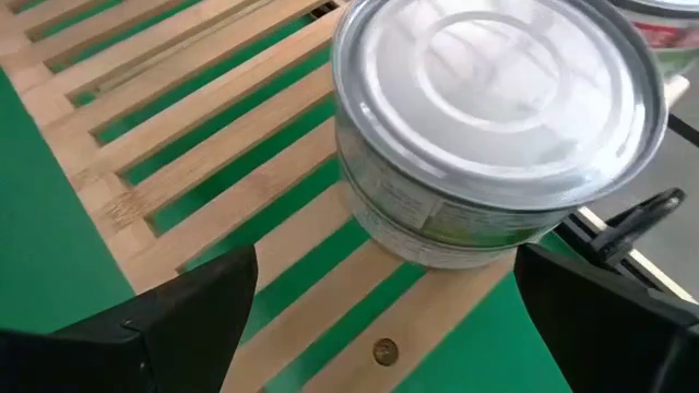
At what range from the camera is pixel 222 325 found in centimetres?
8.5

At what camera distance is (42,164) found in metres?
0.346

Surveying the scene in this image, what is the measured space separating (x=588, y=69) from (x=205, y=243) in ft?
0.467

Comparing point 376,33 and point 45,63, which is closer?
point 376,33

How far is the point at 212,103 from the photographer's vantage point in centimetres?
16.8

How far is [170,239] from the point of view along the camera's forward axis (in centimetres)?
14.0

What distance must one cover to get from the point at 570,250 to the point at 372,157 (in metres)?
0.294

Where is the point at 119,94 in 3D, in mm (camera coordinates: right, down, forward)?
(-113, -50, 170)

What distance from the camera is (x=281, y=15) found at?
192 mm

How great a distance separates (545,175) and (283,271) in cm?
9.7

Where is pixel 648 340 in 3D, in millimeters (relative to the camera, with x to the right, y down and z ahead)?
(53, 26, 64)

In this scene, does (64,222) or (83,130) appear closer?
(83,130)

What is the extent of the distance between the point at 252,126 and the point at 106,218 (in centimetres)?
7.1

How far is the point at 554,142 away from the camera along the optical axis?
9.0cm

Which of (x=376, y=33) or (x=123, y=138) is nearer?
(x=376, y=33)

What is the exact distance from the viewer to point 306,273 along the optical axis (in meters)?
0.300

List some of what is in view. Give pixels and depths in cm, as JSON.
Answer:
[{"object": "silver-topped tin", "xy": [493, 120], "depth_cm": 9.2}]

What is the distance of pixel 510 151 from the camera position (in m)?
0.088
